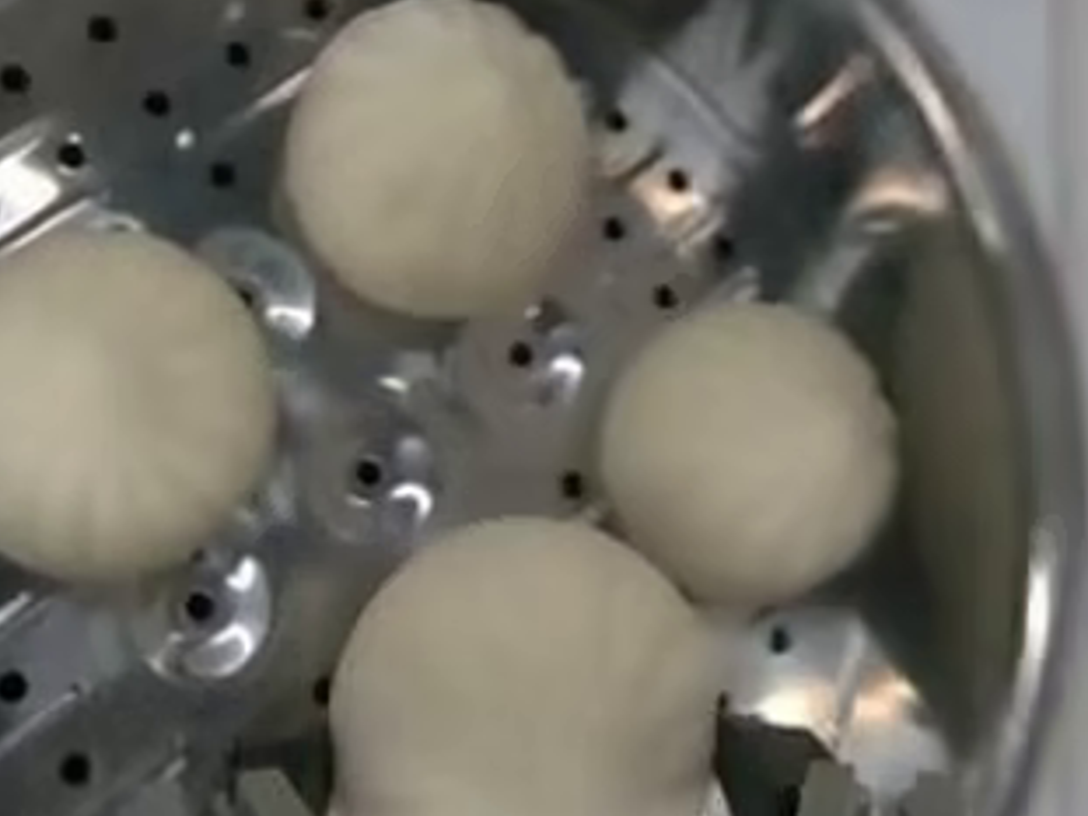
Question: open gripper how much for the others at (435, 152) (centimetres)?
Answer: 6.9 centimeters.

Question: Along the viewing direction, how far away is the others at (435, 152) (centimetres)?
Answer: 24.9 centimeters.

